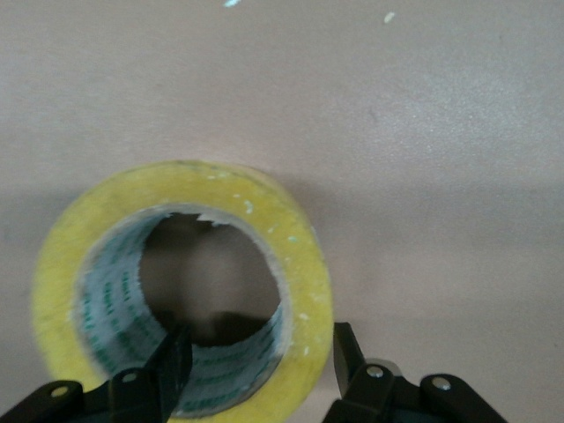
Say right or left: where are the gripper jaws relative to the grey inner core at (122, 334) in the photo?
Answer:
Right
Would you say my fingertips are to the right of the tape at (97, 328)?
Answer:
Yes
